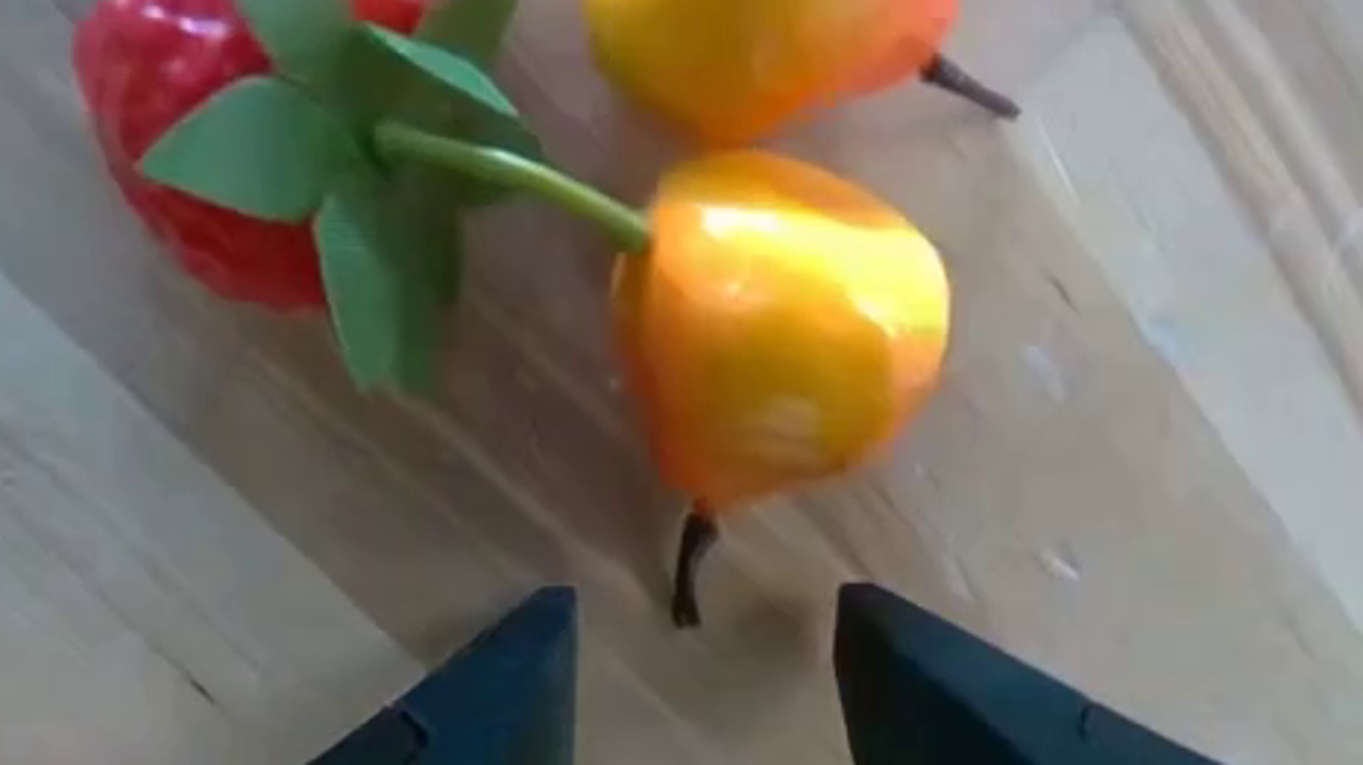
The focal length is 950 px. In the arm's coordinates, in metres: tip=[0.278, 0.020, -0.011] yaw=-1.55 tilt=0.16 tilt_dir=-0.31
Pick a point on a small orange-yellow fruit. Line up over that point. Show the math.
Small orange-yellow fruit: at (781, 315)
Going straight down, the gripper lands at: (721, 610)
Gap right in the image ≈ 0.000 m
Gap up in the image ≈ 0.036 m
Image right, in the arm's axes = (cos(yaw), sin(yaw)) = (cos(-1.55), sin(-1.55)) = (0.021, -1.000)
Image up, in the arm's axes = (-sin(yaw), cos(yaw)) = (1.000, 0.021)
Move = gap right × image right + gap up × image up = 0.000 × (0.021, -1.000) + 0.036 × (1.000, 0.021) = (0.036, 0.001) m
Goal = tip + move = (0.278, 0.020) + (0.036, 0.001) = (0.314, 0.021) m
Length of the move = √(0.036² + 0.001²) = 0.036 m
Already lined up (within 0.02 m)? 0.036 ≥ 0.02, so no
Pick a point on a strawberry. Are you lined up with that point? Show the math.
Strawberry: at (235, 104)
Going straight down, the gripper lands at: (721, 610)
Gap right in the image ≈ -0.040 m
Gap up in the image ≈ 0.051 m
Image right, in the arm's axes = (cos(yaw), sin(yaw)) = (cos(-1.55), sin(-1.55)) = (0.021, -1.000)
Image up, in the arm's axes = (-sin(yaw), cos(yaw)) = (1.000, 0.021)
Move = gap right × image right + gap up × image up = -0.040 × (0.021, -1.000) + 0.051 × (1.000, 0.021) = (0.050, 0.041) m
Goal = tip + move = (0.278, 0.020) + (0.050, 0.041) = (0.328, 0.061) m
Length of the move = √(0.050² + 0.041²) = 0.065 m
Lined up (within 0.02 m)? 0.065 ≥ 0.02, so no
